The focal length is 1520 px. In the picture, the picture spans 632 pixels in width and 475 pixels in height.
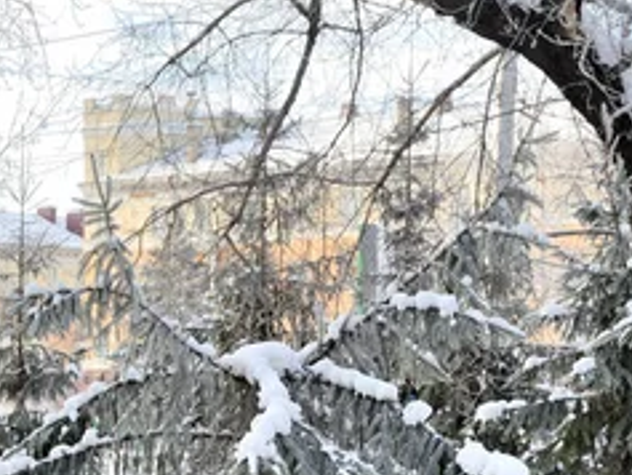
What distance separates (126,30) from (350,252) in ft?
6.43

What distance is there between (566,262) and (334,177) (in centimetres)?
178

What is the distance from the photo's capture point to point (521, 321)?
10674 millimetres

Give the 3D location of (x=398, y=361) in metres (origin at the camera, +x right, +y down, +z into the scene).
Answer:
(0.32, 0.49, 6.02)

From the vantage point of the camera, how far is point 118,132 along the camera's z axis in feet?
33.3

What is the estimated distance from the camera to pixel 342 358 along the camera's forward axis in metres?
5.95

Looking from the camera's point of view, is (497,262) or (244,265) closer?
(497,262)

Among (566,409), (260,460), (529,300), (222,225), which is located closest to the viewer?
(260,460)

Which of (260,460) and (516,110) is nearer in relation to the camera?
(260,460)

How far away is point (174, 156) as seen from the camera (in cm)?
1013

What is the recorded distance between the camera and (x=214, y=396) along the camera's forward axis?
575 cm

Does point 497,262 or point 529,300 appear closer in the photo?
point 497,262

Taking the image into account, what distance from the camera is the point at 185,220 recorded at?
33.0 feet

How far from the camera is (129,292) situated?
5.70m

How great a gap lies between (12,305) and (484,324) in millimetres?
1897

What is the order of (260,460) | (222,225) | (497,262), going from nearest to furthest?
(260,460) < (497,262) < (222,225)

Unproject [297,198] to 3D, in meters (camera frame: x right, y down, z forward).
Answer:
(-0.12, -0.25, 9.98)

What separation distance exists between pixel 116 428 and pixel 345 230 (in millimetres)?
4967

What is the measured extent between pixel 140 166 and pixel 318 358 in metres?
5.38

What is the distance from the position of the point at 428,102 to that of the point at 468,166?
59 cm

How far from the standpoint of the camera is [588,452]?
29.0 ft

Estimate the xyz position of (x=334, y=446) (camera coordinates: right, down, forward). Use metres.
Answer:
(0.06, 0.72, 5.25)

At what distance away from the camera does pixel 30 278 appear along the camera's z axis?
12253 millimetres
